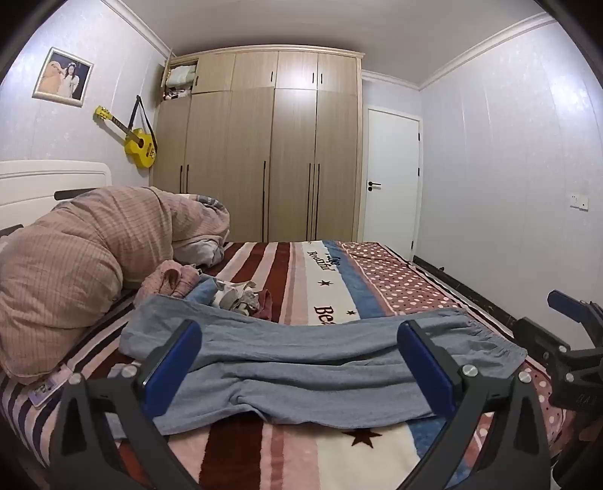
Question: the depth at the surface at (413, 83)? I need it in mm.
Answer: 2279 millimeters.

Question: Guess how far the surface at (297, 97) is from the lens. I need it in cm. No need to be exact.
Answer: 186 centimeters.

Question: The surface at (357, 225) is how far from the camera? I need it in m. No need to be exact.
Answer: 2.24 meters.

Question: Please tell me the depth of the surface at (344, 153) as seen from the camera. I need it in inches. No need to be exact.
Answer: 80 inches.

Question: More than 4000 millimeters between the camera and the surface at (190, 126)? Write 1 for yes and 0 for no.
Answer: 0

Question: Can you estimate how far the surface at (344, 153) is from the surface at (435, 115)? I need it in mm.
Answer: 1488 millimeters.

